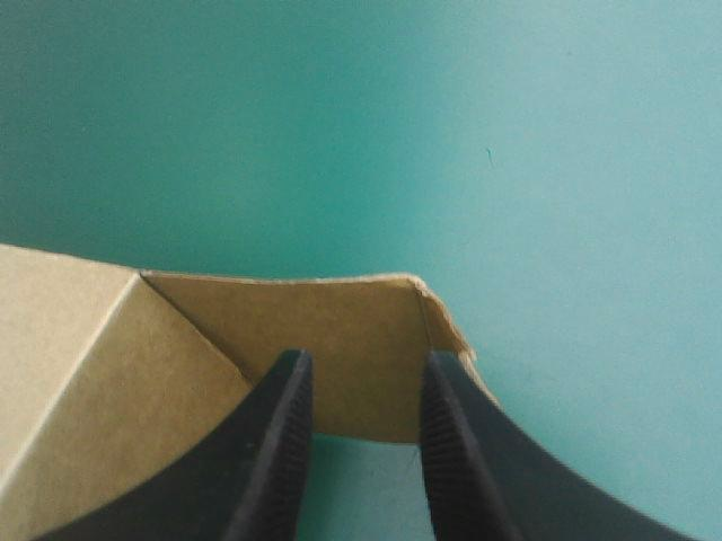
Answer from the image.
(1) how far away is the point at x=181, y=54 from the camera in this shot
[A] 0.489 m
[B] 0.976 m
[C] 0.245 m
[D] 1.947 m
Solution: A
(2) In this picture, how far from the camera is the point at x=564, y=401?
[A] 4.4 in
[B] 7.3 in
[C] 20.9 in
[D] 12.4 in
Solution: D
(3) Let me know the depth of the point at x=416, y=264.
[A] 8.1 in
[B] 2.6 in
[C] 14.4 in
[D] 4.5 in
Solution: C
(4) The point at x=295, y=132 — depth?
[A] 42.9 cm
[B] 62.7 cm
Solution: A
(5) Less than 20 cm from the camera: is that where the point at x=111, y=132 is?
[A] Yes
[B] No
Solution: B
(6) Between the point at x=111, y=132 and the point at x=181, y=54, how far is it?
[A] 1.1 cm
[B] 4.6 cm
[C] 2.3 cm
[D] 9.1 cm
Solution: D
